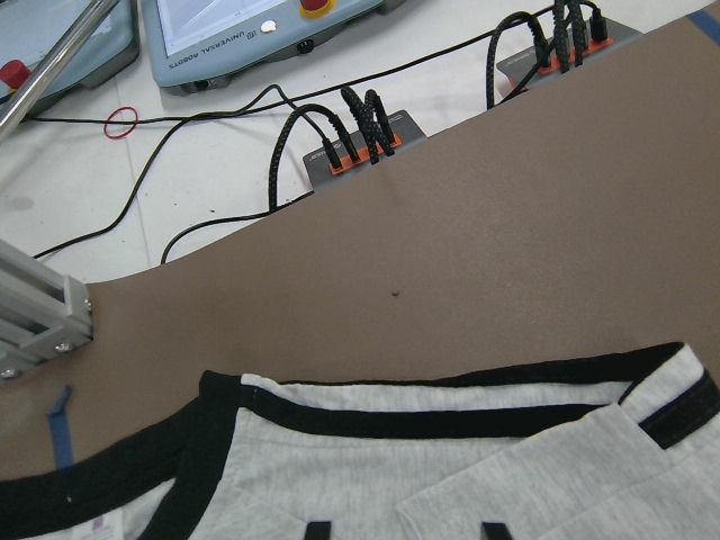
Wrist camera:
How much farther off is the point at [388, 187] than the point at [601, 411]? Measure in centimetres.
=> 10.0
Judge whether the point at [286, 486] lies more than 10 centimetres away from the camera. (Y/N)
=> Y
What is the true 3D distance from the point at [659, 305] to the point at [457, 28]? Measure in centimetres.
=> 34.6
What's the depth of the point at [396, 363] in this frame? Measure in centimetres.
=> 24.0
Checking: how far is the point at [396, 363] from the point at [286, 486]? Measure in centimetres.
=> 7.1
depth of the point at [659, 305]
Measure in centimetres.
=> 22.3
